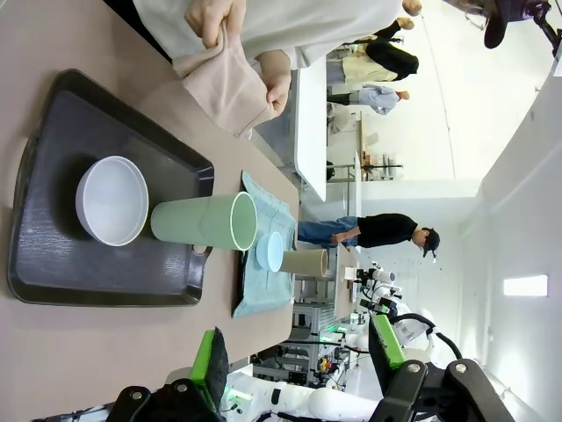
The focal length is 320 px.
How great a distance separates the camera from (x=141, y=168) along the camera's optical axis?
53.7 centimetres

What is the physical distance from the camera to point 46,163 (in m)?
0.334

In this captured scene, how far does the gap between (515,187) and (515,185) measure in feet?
0.102

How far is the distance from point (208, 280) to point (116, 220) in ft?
1.328

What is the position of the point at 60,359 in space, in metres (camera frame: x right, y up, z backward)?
(-0.300, -0.197, -0.341)

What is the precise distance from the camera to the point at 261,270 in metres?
0.960

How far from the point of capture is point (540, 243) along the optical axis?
289.0 centimetres

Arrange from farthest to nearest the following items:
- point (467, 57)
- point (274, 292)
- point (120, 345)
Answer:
point (467, 57), point (274, 292), point (120, 345)

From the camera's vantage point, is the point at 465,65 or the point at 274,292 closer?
the point at 274,292

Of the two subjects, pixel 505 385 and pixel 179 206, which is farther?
pixel 505 385

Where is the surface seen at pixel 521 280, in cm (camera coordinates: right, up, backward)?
(321.8, -81.4, -324.3)

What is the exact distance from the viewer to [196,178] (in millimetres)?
717

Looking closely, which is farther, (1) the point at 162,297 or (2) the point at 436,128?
(2) the point at 436,128

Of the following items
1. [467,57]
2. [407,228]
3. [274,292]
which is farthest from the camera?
[467,57]

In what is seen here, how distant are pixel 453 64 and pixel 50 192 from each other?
16.689 feet

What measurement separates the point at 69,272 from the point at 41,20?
0.353m

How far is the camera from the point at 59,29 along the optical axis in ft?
1.030

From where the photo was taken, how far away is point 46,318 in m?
0.329

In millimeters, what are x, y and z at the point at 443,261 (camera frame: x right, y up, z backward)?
(2578, -669, -4392)

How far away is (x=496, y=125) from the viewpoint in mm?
3710

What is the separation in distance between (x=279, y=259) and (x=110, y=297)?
24.38 inches

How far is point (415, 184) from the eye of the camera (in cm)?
431.2

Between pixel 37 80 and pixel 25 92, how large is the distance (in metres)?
0.025
